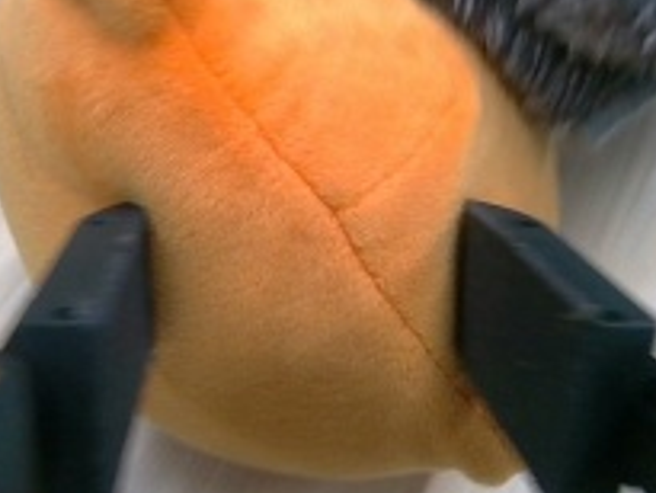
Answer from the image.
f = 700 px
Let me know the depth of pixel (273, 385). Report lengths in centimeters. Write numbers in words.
nine centimetres

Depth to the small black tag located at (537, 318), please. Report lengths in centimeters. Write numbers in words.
not found

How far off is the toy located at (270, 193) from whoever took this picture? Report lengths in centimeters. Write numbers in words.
eight centimetres

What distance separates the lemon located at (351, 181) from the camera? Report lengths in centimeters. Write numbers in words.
not in the image

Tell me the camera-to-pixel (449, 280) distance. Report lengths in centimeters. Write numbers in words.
ten centimetres

